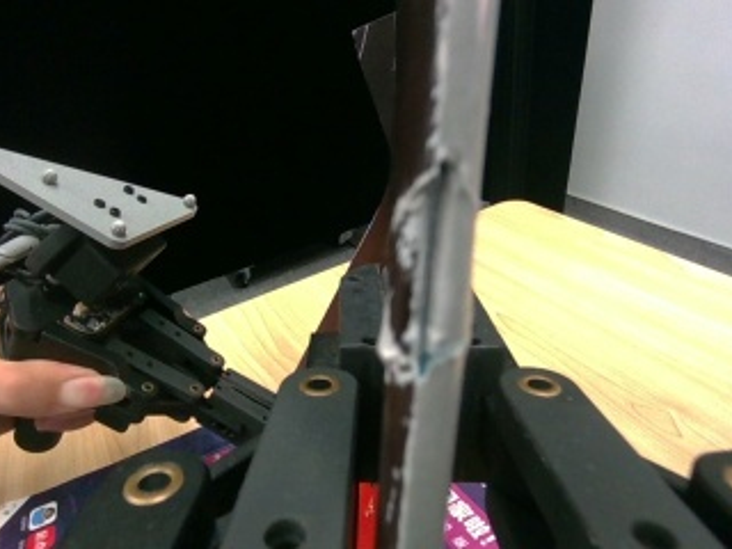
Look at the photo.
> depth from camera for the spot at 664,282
1.4 feet
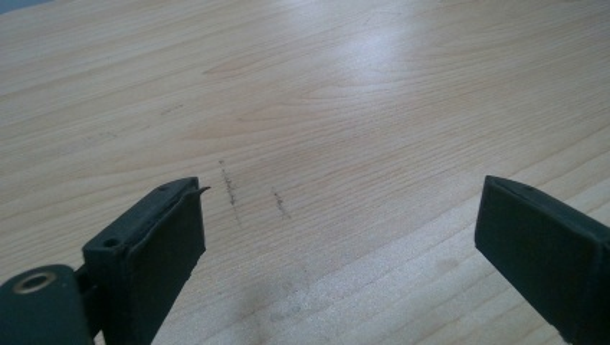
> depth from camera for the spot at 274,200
0.5 feet
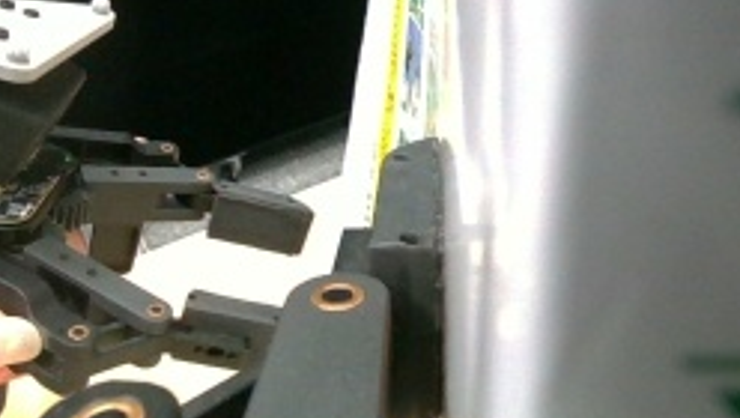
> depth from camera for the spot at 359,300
0.3 feet
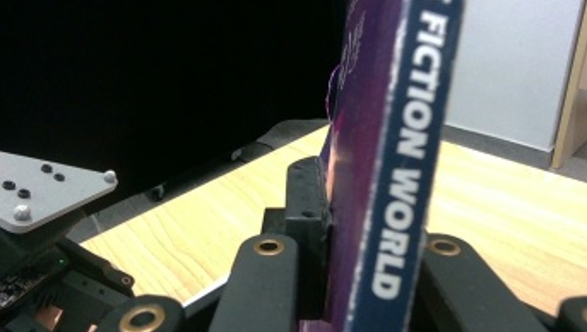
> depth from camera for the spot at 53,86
3.7 feet
